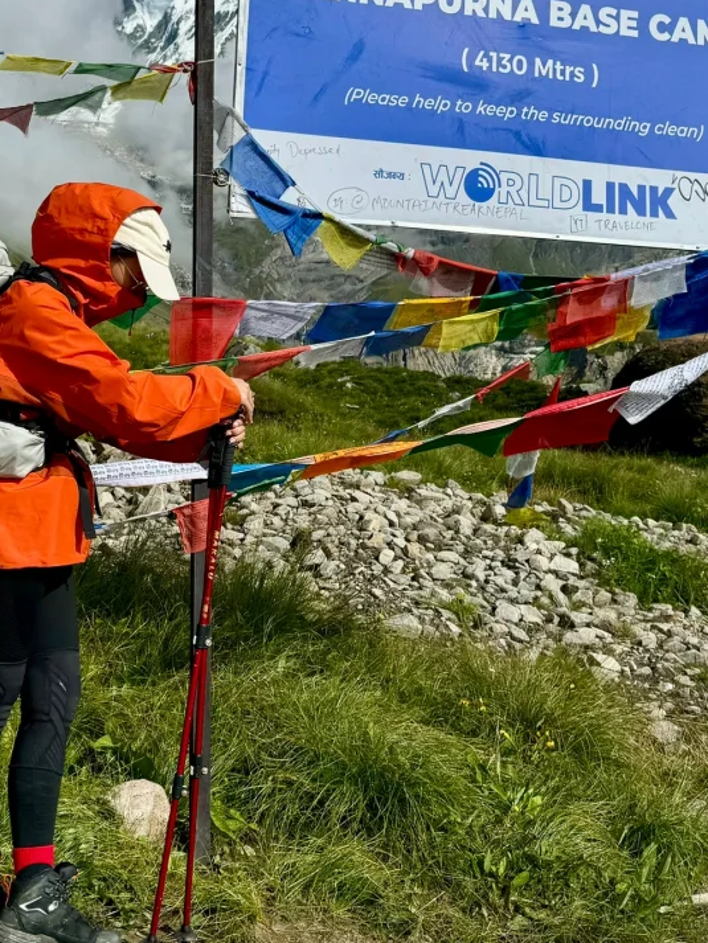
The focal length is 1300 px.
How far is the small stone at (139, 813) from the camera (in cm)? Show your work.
Opposite edges: (141, 778), (141, 837)
Actual span ≈ 24.4 cm
Apparent span = 837 - 778 = 59 px
Depth = focal length * actual span / apparent span = 1300 * 24.4 / 59 = 537.6 cm
